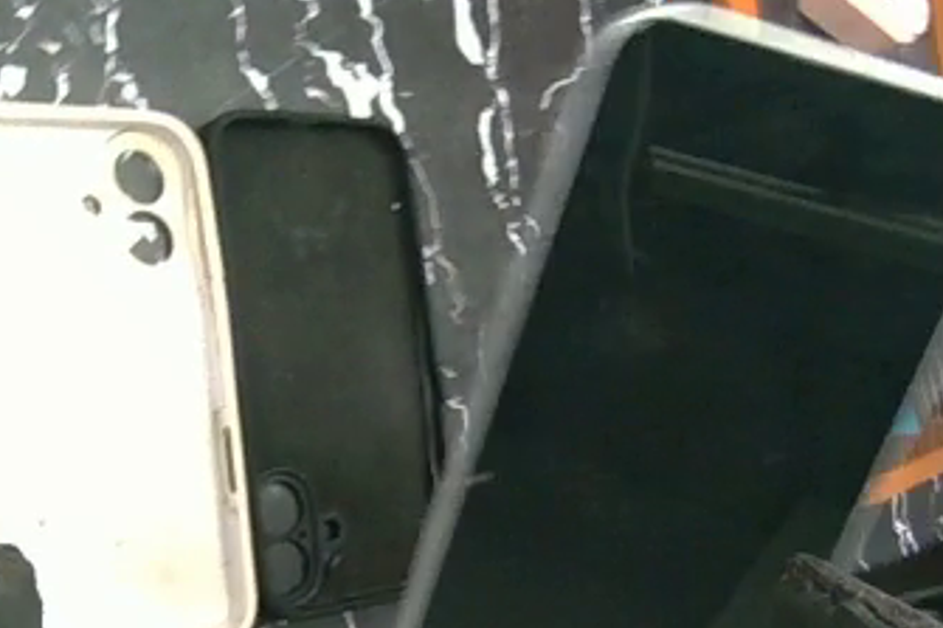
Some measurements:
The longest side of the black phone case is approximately 0.154 m.
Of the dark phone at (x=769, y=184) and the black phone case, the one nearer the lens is the dark phone.
